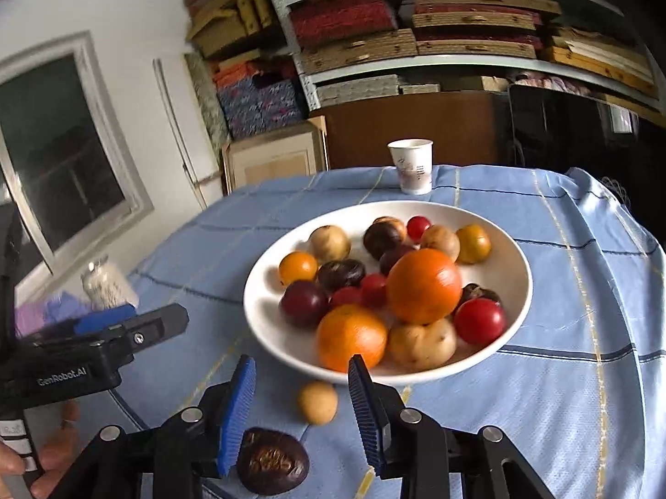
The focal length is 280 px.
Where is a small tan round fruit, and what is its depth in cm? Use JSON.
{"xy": [318, 401], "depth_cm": 16.4}
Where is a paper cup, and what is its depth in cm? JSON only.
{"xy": [411, 166], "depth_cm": 39.2}
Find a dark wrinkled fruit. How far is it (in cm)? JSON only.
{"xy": [273, 462], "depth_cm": 13.9}
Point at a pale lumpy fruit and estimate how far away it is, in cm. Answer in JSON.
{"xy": [423, 343], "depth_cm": 15.5}
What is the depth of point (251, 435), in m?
0.156
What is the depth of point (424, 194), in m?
0.417
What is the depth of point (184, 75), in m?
1.168
